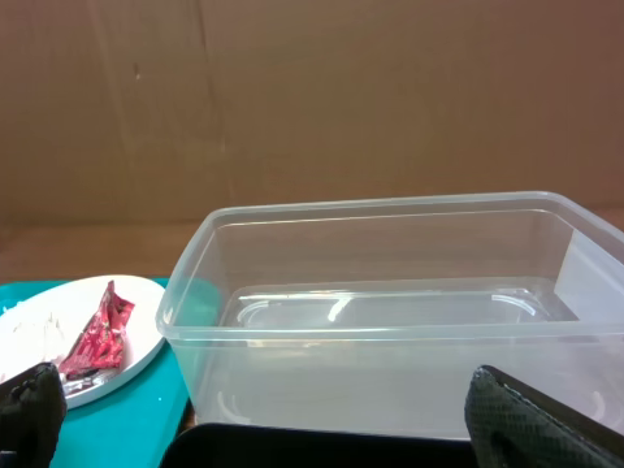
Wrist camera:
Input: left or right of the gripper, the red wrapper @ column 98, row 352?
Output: left
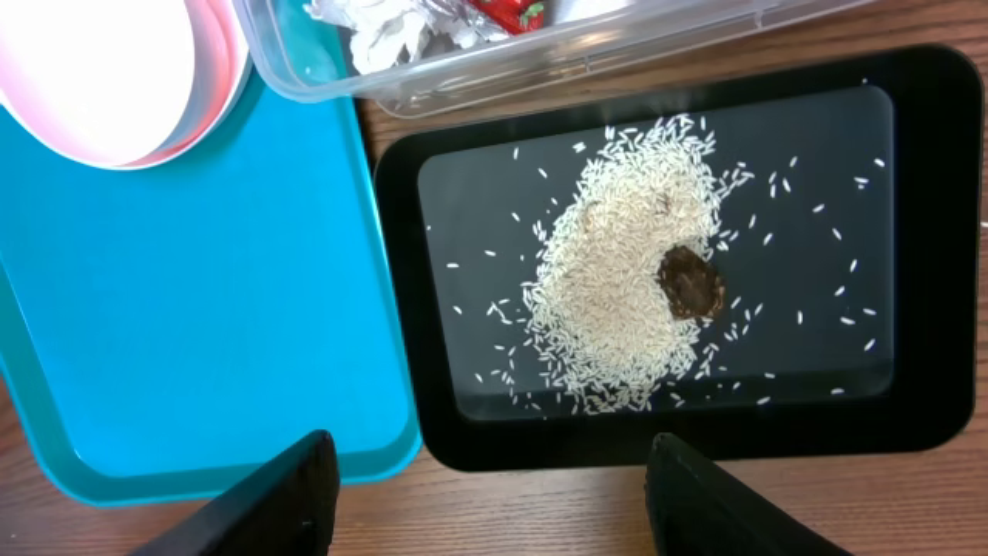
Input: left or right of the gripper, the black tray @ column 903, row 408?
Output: right
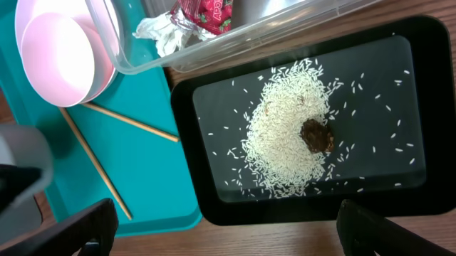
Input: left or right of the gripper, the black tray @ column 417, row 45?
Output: right
